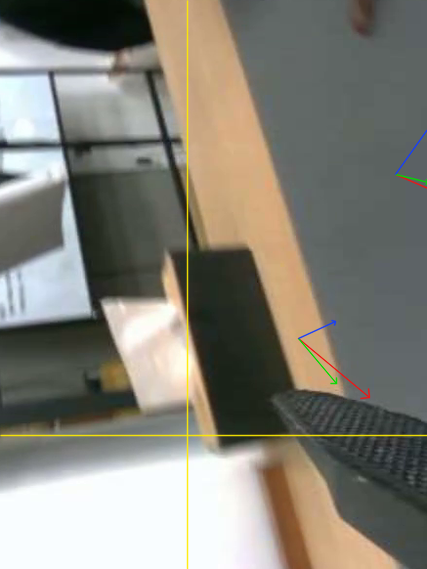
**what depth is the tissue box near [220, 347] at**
529 millimetres

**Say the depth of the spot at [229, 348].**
526 millimetres

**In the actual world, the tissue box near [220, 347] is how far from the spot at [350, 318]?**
164 millimetres

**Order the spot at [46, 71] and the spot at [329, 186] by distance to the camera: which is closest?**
The spot at [329, 186]

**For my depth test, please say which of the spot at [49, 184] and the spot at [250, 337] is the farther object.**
The spot at [49, 184]

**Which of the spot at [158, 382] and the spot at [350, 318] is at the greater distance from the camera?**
The spot at [158, 382]

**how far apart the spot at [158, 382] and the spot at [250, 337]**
97 millimetres

